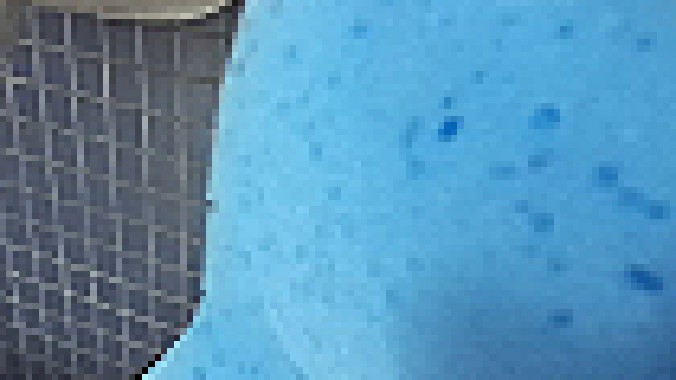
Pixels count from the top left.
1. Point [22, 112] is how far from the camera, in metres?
0.779 m.
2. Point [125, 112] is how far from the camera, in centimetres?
71.6 cm.
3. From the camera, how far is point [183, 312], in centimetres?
80.3 cm.
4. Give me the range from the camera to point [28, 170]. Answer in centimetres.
81.6 cm.
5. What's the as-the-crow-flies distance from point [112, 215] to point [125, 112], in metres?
0.155 m.
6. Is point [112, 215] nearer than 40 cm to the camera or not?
No.
